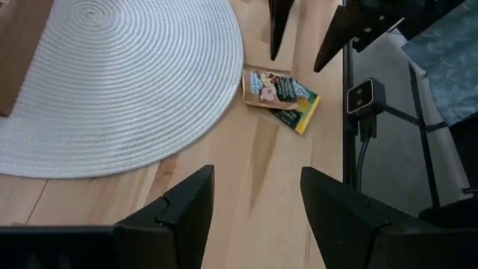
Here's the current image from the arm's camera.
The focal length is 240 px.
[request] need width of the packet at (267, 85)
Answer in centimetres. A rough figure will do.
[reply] 7
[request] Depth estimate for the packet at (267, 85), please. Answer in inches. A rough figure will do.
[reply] 13
